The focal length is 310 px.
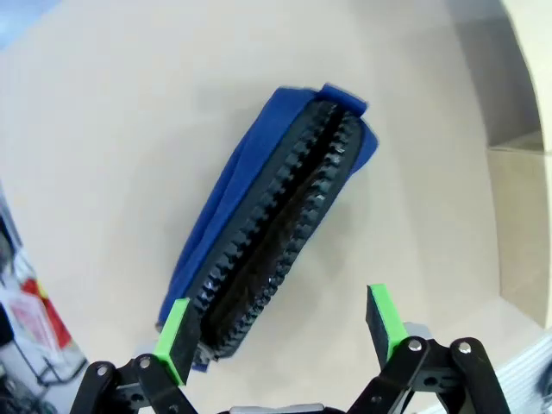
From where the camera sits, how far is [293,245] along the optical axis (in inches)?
6.51

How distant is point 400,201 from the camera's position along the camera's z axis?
0.871 feet

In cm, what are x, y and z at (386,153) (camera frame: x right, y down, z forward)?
(9.5, -5.0, 25.6)

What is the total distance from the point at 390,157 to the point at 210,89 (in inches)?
6.42

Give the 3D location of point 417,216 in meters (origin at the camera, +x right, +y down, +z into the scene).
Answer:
(0.129, 0.004, 0.269)

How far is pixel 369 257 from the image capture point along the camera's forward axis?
276mm

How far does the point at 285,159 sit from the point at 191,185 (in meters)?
0.12

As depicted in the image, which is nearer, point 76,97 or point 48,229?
point 76,97

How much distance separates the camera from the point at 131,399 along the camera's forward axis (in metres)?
0.09

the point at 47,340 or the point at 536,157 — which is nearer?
the point at 536,157

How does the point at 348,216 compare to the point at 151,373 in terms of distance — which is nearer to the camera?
the point at 151,373

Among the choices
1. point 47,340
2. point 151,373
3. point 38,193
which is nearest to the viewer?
point 151,373

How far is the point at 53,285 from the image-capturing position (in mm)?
272

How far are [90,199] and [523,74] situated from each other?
18.28 inches

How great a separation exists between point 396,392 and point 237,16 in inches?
10.69

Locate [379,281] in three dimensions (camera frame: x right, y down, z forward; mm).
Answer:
(98, 67, 282)

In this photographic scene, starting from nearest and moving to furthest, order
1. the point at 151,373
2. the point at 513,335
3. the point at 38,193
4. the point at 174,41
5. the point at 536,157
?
the point at 151,373 < the point at 536,157 < the point at 174,41 < the point at 38,193 < the point at 513,335

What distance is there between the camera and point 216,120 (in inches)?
9.65

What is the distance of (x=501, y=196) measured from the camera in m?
0.25

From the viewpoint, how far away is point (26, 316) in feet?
3.66

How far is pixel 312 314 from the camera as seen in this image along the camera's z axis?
0.29 metres

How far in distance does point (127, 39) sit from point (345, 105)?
201mm

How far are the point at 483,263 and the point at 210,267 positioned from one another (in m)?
0.28
